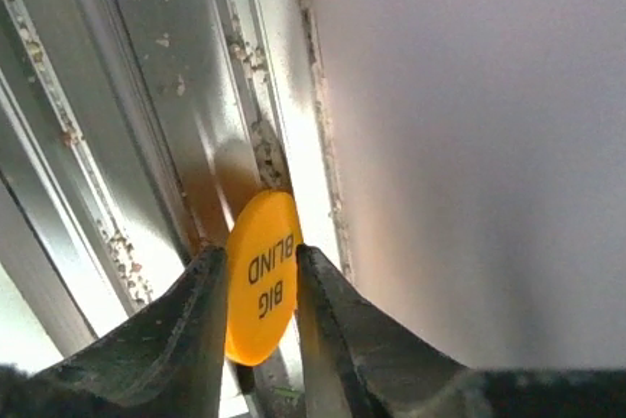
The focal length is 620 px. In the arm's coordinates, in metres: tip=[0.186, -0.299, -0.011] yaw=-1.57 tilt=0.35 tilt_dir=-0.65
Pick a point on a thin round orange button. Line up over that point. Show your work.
Thin round orange button: pixel (263, 239)
Where the gripper would land: (247, 215)
Error right in the image: about 0.004 m
Error up in the image: about -0.007 m
Image right, in the arm's axes = (cos(yaw), sin(yaw)) = (cos(-1.57), sin(-1.57)) = (0.001, -1.000)
Image up, in the arm's axes = (-sin(yaw), cos(yaw)) = (1.000, 0.001)
Move = error right * image right + error up * image up = 0.004 * (0.001, -1.000) + (-0.007) * (1.000, 0.001) = (-0.007, -0.004) m
Goal = tip + move = (0.186, -0.299) + (-0.007, -0.004) = (0.179, -0.303) m
Length of the move = sqrt((-0.007)^2 + (-0.004)^2) = 0.008 m
Lined up before the move (within 0.02 m)? 0.008 < 0.02, so yes
